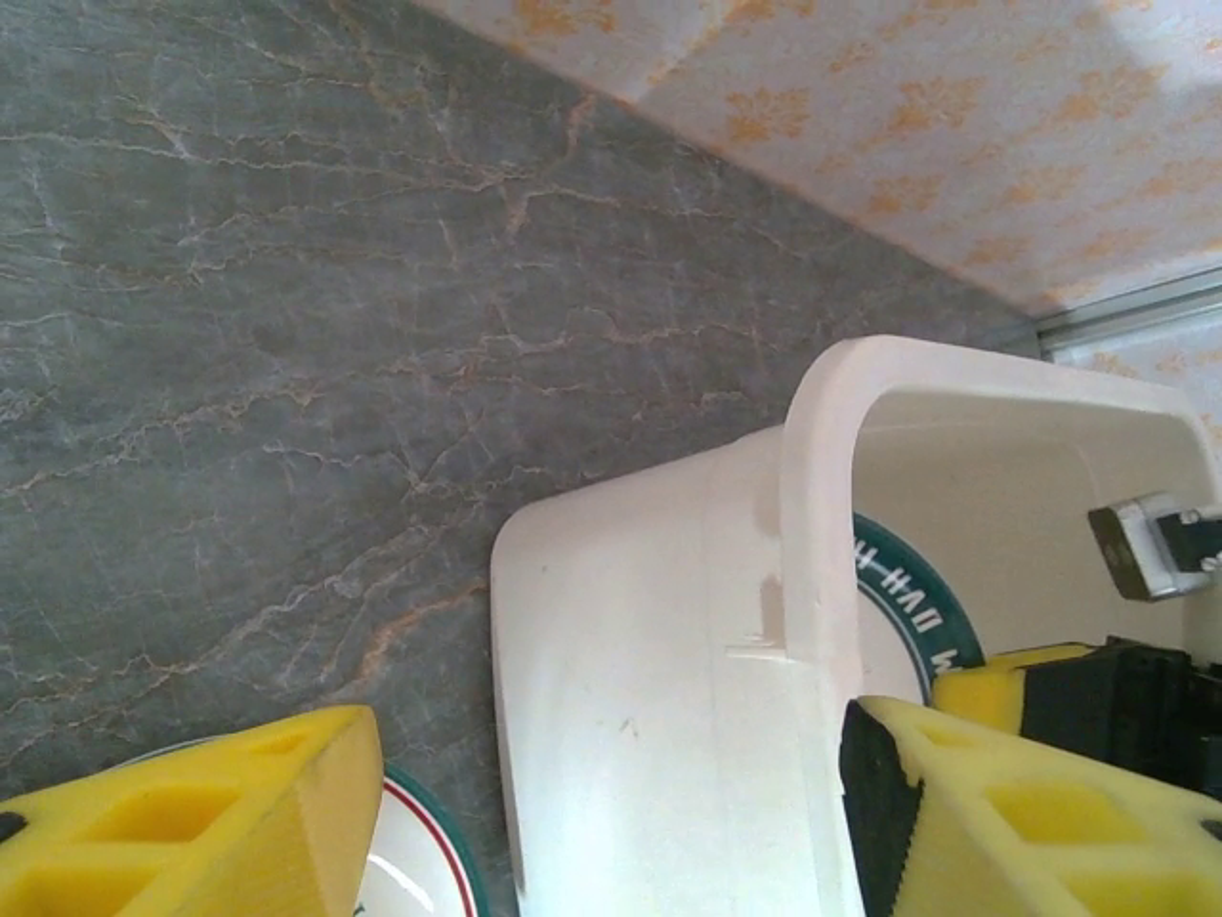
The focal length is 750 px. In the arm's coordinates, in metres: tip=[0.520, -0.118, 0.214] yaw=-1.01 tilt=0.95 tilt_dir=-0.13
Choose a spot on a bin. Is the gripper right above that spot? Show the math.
Bin: pixel (684, 631)
Where the gripper would land: (213, 678)
Error right in the image ≈ 0.086 m
Error up in the image ≈ 0.013 m
Image right, in the arm's axes = (cos(yaw), sin(yaw)) = (cos(-1.01), sin(-1.01)) = (0.532, -0.847)
Image up, in the arm's axes = (-sin(yaw), cos(yaw)) = (0.847, 0.532)
Move = error right × image right + error up × image up = 0.086 × (0.532, -0.847) + 0.013 × (0.847, 0.532) = (0.057, -0.066) m
Goal = tip + move = (0.520, -0.118) + (0.057, -0.066) = (0.577, -0.184) m
Length of the move = √(0.057² + (-0.066)²) = 0.087 m
Lined up (within 0.02 m)? 0.087 ≥ 0.02, so no
